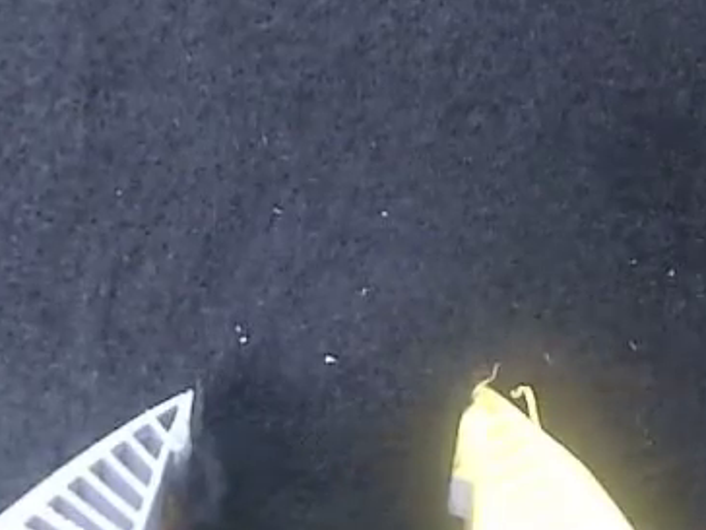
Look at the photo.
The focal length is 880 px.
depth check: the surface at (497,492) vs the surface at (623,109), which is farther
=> surface at (623,109)
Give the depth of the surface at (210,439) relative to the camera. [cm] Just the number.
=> 12.9
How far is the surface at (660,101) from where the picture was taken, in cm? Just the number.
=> 14.8
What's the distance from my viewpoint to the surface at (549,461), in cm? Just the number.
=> 10.8
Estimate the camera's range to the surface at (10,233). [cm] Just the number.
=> 12.8
